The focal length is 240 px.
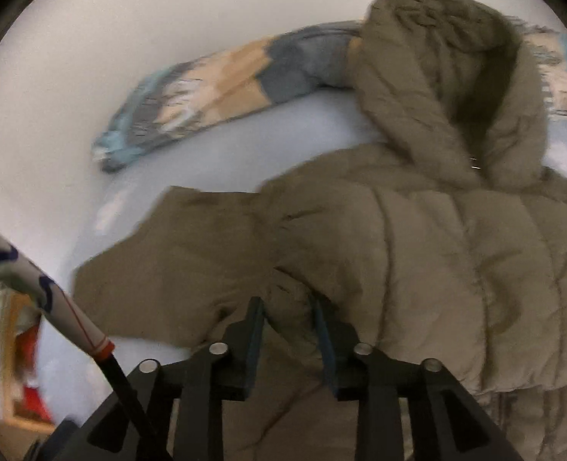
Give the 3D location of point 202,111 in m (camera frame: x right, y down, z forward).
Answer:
(-0.173, -0.254, 0.437)

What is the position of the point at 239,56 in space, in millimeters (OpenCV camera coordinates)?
(-107, -421, 448)

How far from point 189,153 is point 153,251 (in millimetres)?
306

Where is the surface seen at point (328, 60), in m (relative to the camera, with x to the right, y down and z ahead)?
(0.076, -0.296, 0.325)

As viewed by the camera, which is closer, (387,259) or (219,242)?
(387,259)

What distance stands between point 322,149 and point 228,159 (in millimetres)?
163

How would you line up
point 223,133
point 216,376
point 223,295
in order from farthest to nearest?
point 223,133 > point 223,295 > point 216,376

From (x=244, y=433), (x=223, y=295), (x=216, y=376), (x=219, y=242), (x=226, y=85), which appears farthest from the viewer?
(x=226, y=85)

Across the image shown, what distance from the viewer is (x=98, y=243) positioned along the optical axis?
421 mm

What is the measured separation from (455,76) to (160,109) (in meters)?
0.615

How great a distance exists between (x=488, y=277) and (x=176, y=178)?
1.586 ft

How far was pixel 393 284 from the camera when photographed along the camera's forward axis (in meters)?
0.136

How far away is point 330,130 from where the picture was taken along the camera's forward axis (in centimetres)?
33.3

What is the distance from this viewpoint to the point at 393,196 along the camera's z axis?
178mm

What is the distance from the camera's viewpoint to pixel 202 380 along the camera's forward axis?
0.057 meters

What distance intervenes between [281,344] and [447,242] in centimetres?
14.6

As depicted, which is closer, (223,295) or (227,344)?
(227,344)

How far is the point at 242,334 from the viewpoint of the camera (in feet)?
0.279

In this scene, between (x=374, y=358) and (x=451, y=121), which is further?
(x=451, y=121)

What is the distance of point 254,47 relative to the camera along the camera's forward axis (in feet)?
1.524

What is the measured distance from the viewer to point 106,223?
453mm

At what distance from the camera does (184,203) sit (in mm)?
242

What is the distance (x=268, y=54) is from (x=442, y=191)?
1.246 ft
